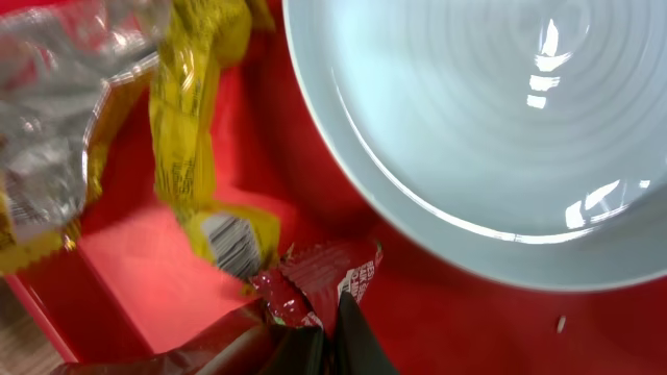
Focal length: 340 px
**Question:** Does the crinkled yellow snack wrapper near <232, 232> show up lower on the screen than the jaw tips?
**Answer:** no

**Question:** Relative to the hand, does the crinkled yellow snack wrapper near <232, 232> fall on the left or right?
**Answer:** left

